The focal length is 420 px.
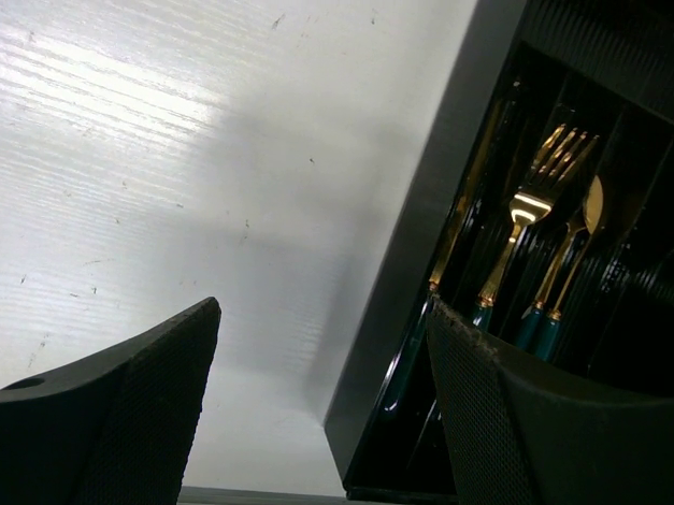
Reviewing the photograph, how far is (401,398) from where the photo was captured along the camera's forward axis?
10.07 inches

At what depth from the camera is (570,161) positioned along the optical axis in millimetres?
220

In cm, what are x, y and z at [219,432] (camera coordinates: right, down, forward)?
(-7.1, 10.9, 25.3)

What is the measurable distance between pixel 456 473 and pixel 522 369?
0.043 meters

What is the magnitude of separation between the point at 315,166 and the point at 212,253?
0.073 metres

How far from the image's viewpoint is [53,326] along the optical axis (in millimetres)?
214

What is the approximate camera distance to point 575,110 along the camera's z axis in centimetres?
21.9

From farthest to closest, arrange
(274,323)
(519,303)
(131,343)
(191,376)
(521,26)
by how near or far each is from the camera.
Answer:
(519,303) → (274,323) → (521,26) → (191,376) → (131,343)

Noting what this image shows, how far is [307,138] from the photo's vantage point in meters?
0.225

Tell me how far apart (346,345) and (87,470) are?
0.643ft

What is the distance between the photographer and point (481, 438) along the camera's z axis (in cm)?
9.0

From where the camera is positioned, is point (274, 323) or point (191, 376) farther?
point (274, 323)

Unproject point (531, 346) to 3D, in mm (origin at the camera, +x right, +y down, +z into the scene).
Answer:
(126, 61, 272)

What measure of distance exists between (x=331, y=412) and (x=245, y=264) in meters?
0.109

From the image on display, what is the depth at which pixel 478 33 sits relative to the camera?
219 mm

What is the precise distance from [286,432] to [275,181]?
15.7 centimetres

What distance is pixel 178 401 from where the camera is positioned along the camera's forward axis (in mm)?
111

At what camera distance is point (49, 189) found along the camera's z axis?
7.86 inches

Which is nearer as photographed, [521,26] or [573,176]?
[521,26]

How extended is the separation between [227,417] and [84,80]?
0.194 meters

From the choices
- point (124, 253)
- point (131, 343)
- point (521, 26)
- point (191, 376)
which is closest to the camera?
point (131, 343)

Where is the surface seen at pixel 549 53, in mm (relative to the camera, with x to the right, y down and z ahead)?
(101, -95, 199)
